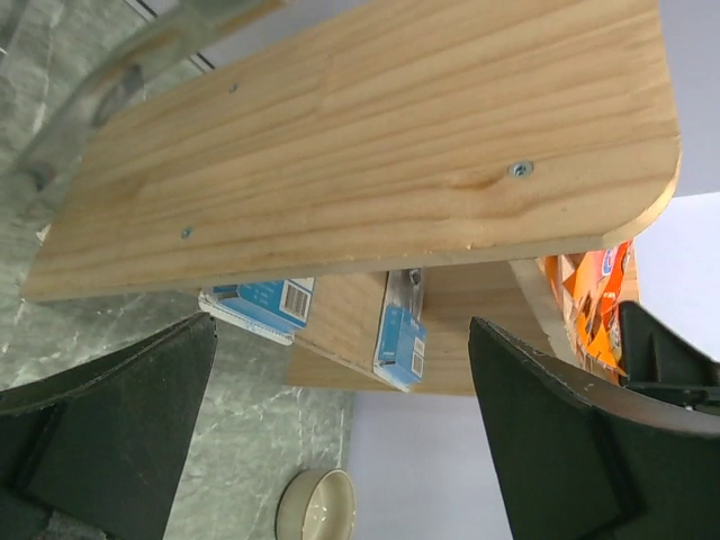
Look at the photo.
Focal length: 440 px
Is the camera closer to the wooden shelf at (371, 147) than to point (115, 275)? yep
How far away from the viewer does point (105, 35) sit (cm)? 47.2 cm
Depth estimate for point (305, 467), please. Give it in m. 0.712 m
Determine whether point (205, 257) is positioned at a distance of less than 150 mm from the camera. nope
